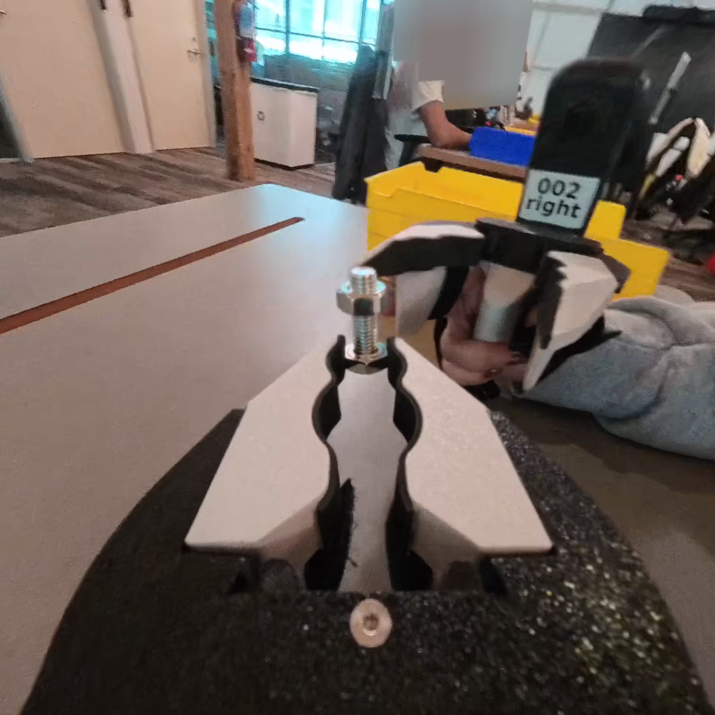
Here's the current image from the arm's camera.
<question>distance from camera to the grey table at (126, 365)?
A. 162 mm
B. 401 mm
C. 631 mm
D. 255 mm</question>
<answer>D.</answer>
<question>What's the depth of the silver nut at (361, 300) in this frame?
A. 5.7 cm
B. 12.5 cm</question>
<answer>B.</answer>
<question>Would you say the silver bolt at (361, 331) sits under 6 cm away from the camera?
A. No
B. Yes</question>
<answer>A.</answer>
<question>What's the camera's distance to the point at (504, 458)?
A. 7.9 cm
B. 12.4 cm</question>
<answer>A.</answer>
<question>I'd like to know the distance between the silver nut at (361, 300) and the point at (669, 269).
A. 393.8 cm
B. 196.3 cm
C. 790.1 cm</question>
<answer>A.</answer>
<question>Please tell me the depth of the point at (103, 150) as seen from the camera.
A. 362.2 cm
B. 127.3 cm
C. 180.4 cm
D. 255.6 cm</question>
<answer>A.</answer>
